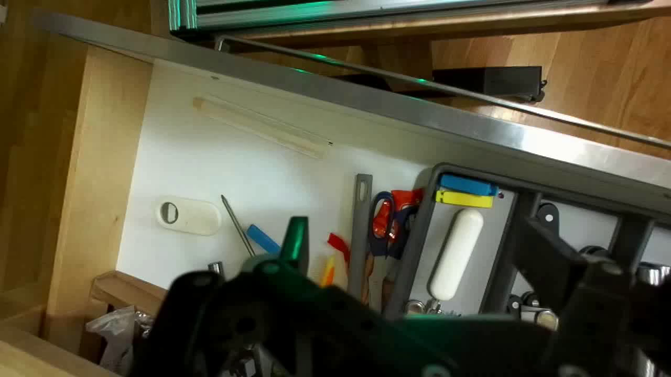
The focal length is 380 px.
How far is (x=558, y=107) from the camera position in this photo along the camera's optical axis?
45.70 inches

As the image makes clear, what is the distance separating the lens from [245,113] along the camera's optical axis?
51.5 centimetres

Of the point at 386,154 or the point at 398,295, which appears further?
the point at 386,154

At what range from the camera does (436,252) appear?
458 millimetres

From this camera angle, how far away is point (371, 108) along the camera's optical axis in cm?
34.7

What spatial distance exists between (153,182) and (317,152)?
25.3 centimetres

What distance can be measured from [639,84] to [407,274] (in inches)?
43.43

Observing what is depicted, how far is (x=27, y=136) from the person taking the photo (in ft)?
5.382

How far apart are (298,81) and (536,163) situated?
0.808 feet

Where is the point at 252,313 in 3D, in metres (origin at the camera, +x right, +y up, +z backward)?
(-0.025, -0.036, -0.113)

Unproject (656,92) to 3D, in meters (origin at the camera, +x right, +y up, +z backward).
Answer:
(0.906, 0.279, -1.097)

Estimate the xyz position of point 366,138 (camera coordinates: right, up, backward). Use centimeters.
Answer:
(3.5, 6.5, -47.8)

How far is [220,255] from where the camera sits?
0.546 metres

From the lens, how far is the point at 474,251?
0.452 meters

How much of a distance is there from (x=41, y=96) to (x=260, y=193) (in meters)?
1.614

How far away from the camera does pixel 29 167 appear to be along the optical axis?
5.435 ft

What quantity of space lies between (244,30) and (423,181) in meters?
0.287

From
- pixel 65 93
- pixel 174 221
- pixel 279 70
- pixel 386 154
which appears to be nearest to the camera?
pixel 279 70

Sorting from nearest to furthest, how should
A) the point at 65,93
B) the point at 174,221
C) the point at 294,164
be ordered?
1. the point at 294,164
2. the point at 174,221
3. the point at 65,93

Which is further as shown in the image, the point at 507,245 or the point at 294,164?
the point at 294,164

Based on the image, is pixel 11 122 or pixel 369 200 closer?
pixel 369 200

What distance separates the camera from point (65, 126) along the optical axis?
159.5 centimetres
